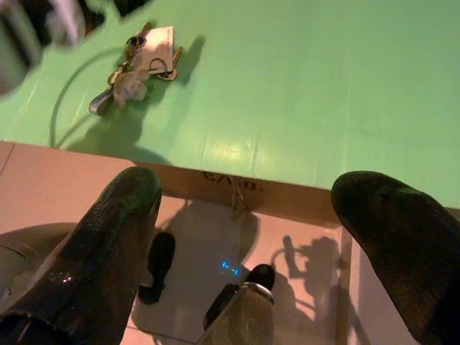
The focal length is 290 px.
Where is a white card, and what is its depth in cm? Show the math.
Location: (154, 57)
Endpoints: (140, 49), (172, 49)
Size in pixels = 172 - 140 = 32 px
Actual size ≈ 4.3 cm
Depth = focal length * actual size / size in pixels = 290 * 4.3 / 32 = 39.0 cm
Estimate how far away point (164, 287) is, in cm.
73.5
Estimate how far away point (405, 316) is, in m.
0.071
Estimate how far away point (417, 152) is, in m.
0.292
